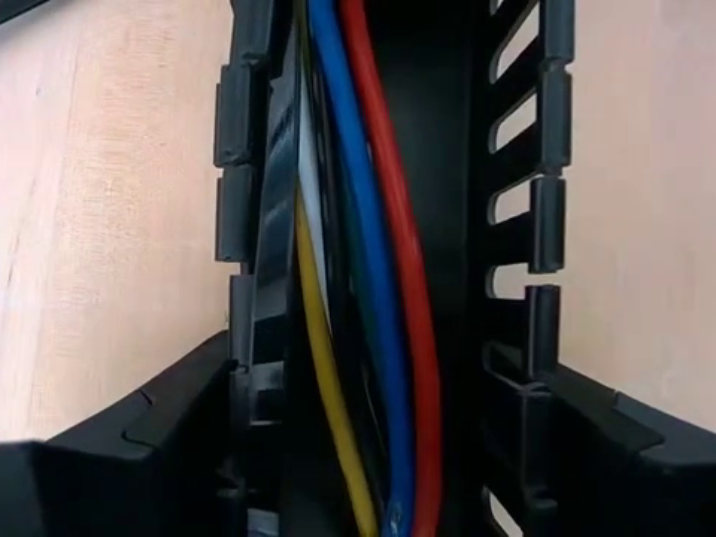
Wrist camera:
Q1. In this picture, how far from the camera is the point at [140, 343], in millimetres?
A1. About 95 millimetres

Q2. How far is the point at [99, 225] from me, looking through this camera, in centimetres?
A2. About 9.4 centimetres

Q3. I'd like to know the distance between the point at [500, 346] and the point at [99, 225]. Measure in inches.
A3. About 3.2 inches

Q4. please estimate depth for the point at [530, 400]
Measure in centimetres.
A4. About 8.1 centimetres

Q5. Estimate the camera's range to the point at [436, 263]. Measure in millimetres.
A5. About 110 millimetres

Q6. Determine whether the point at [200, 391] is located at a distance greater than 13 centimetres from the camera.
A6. No

